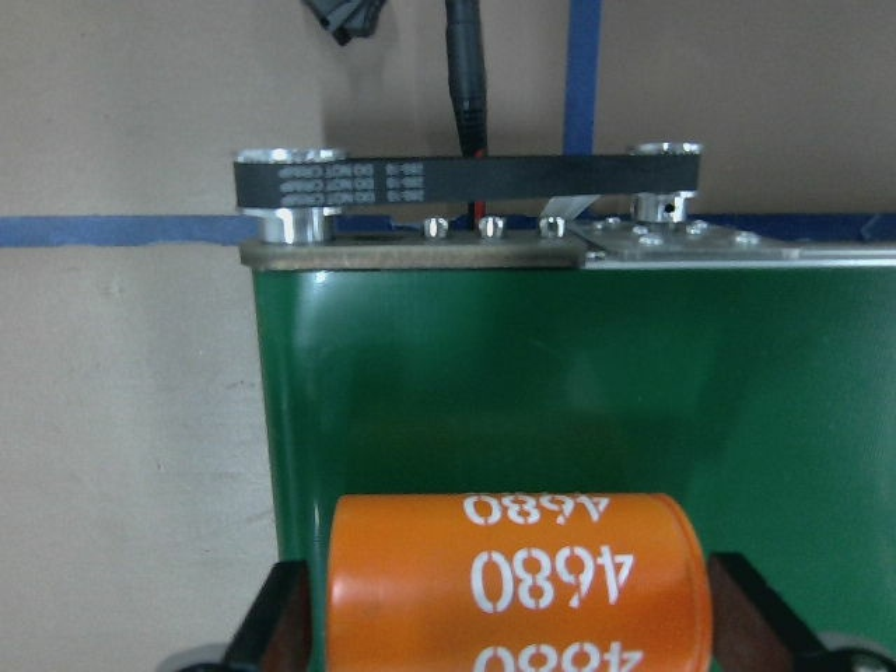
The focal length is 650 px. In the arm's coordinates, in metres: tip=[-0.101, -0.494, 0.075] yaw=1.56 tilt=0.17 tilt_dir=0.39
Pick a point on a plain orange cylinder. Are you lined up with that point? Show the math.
Plain orange cylinder: at (514, 581)
Where the gripper would land: (502, 571)
Error right in the picture ≈ 0.000 m
Error up in the picture ≈ 0.014 m
Picture right, in the arm's axes = (cos(yaw), sin(yaw)) = (cos(1.56), sin(1.56)) = (0.011, 1.000)
Picture up, in the arm's axes = (-sin(yaw), cos(yaw)) = (-1.000, 0.011)
Move = error right × picture right + error up × picture up = 0.000 × (0.011, 1.000) + 0.014 × (-1.000, 0.011) = (-0.014, 0.000) m
Goal = tip + move = (-0.101, -0.494) + (-0.014, 0.000) = (-0.115, -0.494) m
Distance to move = √((-0.014)² + 0.000²) = 0.014 m
Lined up (within 0.02 m)? 0.014 < 0.02, so yes
